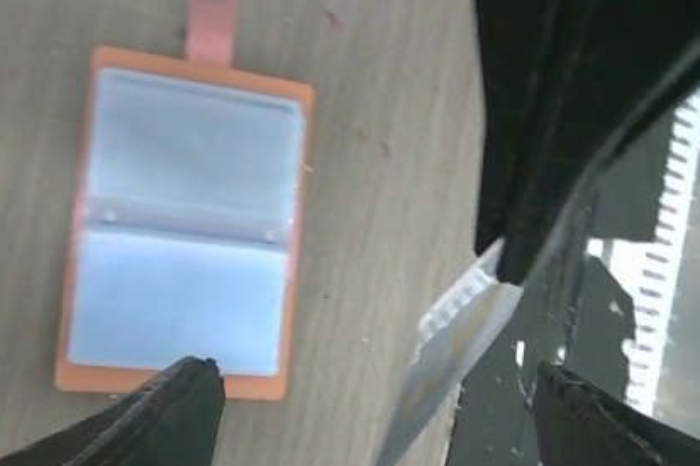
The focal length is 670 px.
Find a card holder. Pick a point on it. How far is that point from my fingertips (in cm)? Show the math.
Where the fingertips would meet: pixel (374, 370), depth ≈ 14.9 cm
Card holder: pixel (185, 234), depth ≈ 31.2 cm
Forward = object depth − fingertip depth = 31.2 − 14.9 = 16.3 cm
Right of the fingertips ≈ -9.3 cm
Down from the fingertips ≈ -4.3 cm
Total distance = √(forward² + right² + down²) = √(16.3² + (-9.3)² + (-4.3)²) = 19.3 cm
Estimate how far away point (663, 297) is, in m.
0.406
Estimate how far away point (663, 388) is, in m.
0.405
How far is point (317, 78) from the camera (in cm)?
33.9
